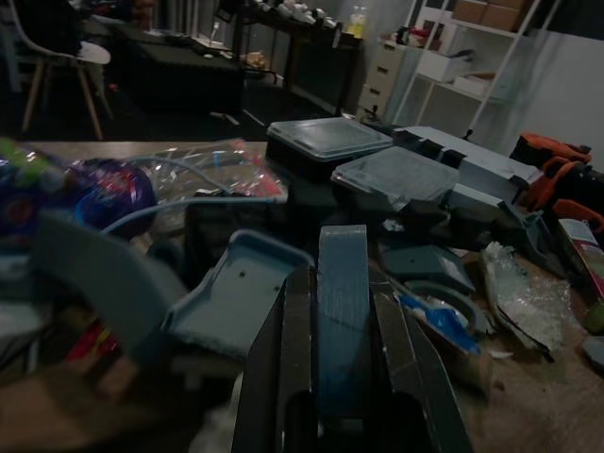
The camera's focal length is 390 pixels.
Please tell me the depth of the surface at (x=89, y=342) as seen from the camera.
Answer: Depth: 19.1 centimetres.
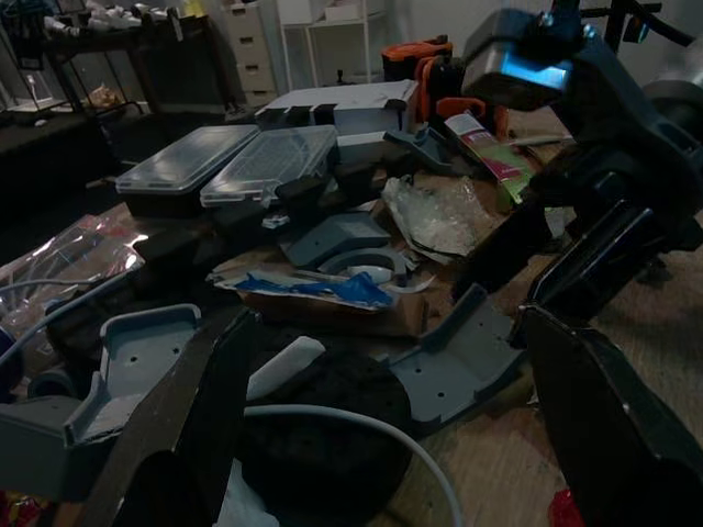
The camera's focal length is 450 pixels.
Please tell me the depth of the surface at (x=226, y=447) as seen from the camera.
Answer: Depth: 8.2 centimetres.
